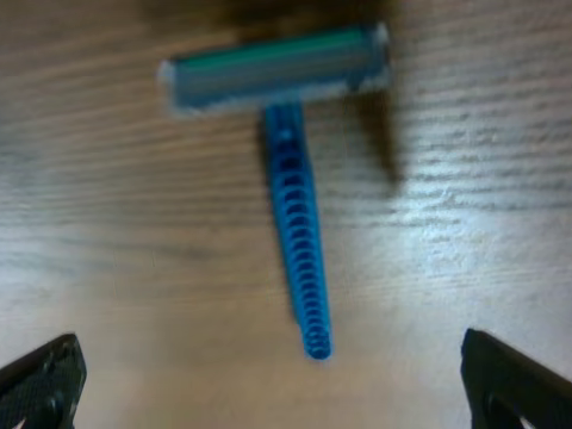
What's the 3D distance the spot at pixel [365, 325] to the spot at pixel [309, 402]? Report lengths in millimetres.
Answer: Around 64 mm
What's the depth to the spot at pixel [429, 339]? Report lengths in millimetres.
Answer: Around 156 mm
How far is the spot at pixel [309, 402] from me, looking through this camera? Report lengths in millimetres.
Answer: Around 188 mm
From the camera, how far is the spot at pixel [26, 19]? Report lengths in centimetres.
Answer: Around 8.3 cm
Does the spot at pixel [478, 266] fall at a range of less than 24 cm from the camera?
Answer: Yes
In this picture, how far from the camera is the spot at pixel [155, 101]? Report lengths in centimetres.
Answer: Around 9.6 cm
